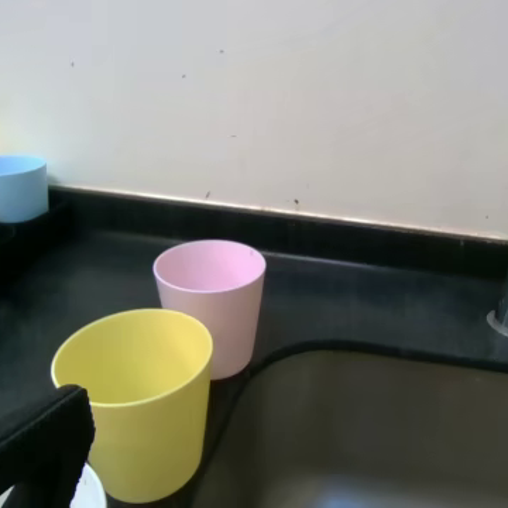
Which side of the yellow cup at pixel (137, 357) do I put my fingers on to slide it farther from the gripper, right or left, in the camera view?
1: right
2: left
1
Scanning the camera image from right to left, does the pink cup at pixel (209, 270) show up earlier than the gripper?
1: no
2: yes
1
